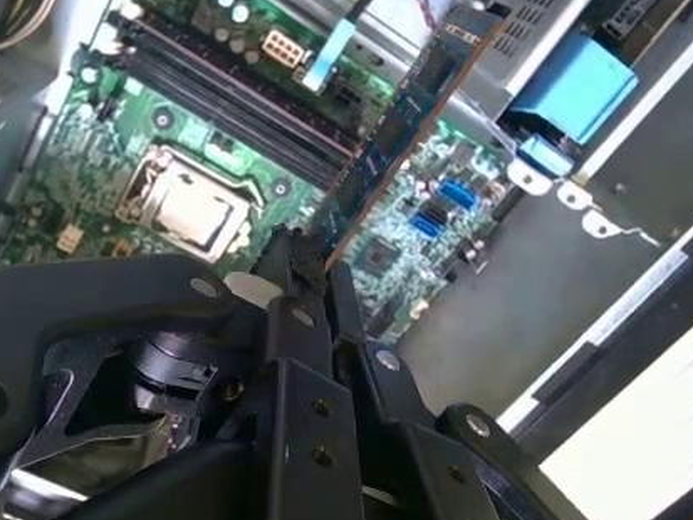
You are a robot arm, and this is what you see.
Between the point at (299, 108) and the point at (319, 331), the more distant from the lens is the point at (299, 108).
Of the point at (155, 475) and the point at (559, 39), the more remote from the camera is the point at (559, 39).
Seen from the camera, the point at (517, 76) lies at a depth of 23.6 centimeters.
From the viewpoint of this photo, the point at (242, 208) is 38.1 centimeters away.
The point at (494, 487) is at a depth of 10.4 centimeters.
